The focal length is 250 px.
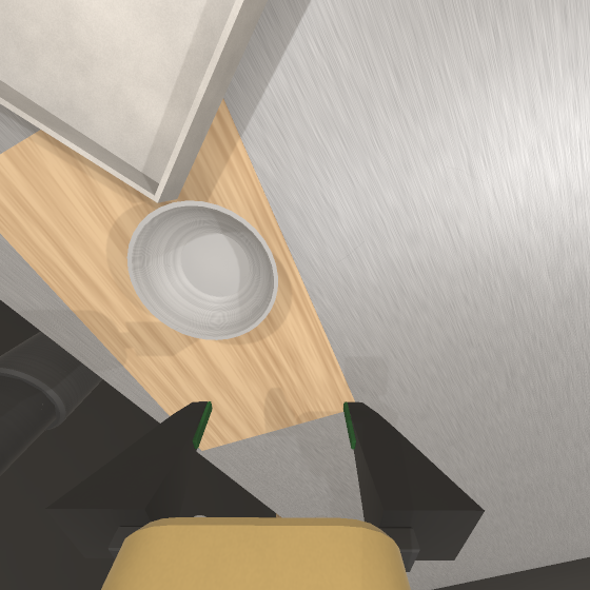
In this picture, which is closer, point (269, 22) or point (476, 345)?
point (269, 22)

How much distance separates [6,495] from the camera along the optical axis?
1.225ft

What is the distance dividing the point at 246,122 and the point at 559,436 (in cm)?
47.7

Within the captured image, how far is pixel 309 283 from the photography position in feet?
0.701

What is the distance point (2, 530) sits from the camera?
355 mm

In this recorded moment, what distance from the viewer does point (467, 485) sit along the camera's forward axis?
0.348 m

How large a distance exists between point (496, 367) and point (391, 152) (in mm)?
238

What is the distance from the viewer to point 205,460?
2.290 feet

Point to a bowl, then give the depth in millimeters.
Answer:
[202,270], 203 millimeters

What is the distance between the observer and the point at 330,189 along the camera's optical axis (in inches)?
7.11

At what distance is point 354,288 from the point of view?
0.215 metres

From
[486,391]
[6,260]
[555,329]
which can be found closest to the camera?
[6,260]

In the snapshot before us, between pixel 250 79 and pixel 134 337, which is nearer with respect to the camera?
pixel 250 79

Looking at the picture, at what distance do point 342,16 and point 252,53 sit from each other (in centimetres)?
5.5

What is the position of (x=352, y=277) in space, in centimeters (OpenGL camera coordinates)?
(4.9, 1.5, -21.1)

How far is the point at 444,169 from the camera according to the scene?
0.175 m

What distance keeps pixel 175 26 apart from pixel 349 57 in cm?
10.1

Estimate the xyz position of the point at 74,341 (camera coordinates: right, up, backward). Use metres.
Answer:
(-0.215, -0.046, -0.241)
